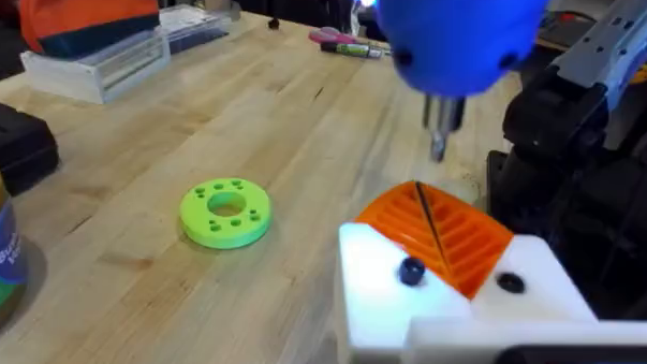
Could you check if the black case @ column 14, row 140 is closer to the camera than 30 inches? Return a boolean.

true

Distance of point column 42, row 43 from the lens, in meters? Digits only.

0.502

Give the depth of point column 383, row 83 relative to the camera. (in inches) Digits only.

28.5

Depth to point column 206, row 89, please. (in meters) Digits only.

0.618

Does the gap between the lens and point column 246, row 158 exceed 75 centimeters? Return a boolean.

false

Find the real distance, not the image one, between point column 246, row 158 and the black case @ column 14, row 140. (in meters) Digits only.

0.229

